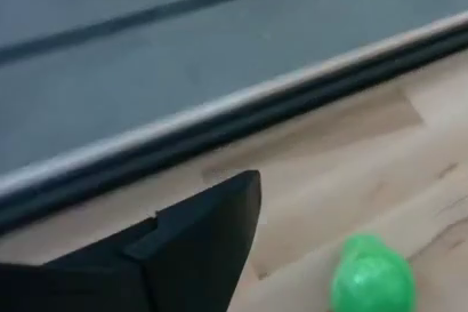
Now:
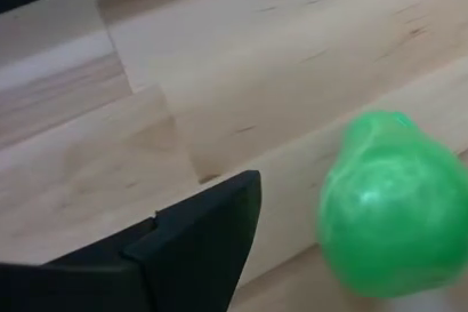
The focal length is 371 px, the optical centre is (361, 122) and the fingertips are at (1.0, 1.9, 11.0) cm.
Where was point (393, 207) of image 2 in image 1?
[370, 283]
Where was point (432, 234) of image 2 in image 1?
[390, 299]
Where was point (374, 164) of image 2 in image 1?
[360, 261]
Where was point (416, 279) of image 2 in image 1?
out of view
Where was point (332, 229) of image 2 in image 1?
[339, 298]
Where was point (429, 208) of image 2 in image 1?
[389, 284]
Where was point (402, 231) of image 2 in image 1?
[375, 296]
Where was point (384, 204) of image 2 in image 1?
[366, 281]
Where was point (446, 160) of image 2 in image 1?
[396, 259]
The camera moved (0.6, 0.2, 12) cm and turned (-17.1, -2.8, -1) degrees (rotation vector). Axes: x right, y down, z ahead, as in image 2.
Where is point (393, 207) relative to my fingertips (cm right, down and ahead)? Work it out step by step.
Match in image 1: (370, 283)
Lens distortion: small
Corrected for the turn = (370, 283) rotated by (17.1, 2.8, 1) degrees = (385, 164)
Parallax in y = 164 - 207 = -43 px
Pixels from centre = 164 - 122 = 42 px
Depth = (focal length × move down - pixels from centre × move ahead) / parallax = (371 × 0.2 - 42 × 12) / (-43) = (74.2 - 504) / (-43) = -429.8 / (-43) = 10.0 cm
Right of the camera = (x - centre x) × depth / focal length = (393 - 361) × 10.0 / 371 = 0.9 cm
Down from the camera = (y - centre y) × depth / focal length = (207 - 122) × 10.0 / 371 = 2.3 cm
Offset = (right, down, depth) - fingertips = (0.9, 2.3, 10.0) - (1.0, 1.9, 11.0) = (-0.1, 0.4, -1.0) cm
If I closed now, would that point be between the fingertips? yes
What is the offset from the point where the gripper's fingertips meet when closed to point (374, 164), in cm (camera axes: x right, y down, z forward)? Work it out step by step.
Match in image 1: (360, 261)
Lens distortion: small
Corrected for the turn = (360, 261) rotated by (17.1, 2.8, 1) degrees = (376, 144)
Parallax in y = 144 - 164 = -20 px
Pixels from centre = 144 - 122 = 22 px
Depth = (focal length × move down - pixels from centre × move ahead) / parallax = (371 × 0.2 - 22 × 12) / (-20) = (74.2 - 264) / (-20) = -189.8 / (-20) = 9.5 cm
Right of the camera = (x - centre x) × depth / focal length = (374 - 361) × 9.5 / 371 = 0.3 cm
Down from the camera = (y - centre y) × depth / focal length = (164 - 122) × 9.5 / 371 = 1.1 cm
Offset = (right, down, depth) - fingertips = (0.3, 1.1, 9.5) - (1.0, 1.9, 11.0) = (-0.7, -0.8, -1.5) cm
If I closed now, would that point be between the fingertips? maybe
